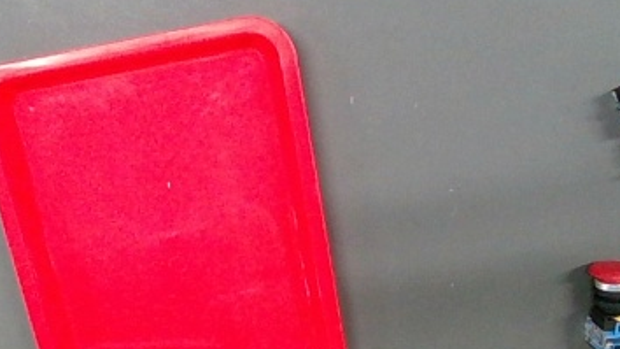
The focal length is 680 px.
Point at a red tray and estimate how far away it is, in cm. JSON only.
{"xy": [160, 223], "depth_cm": 59.7}
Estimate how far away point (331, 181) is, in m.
0.587
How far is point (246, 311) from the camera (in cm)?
61.7
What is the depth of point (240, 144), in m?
0.579
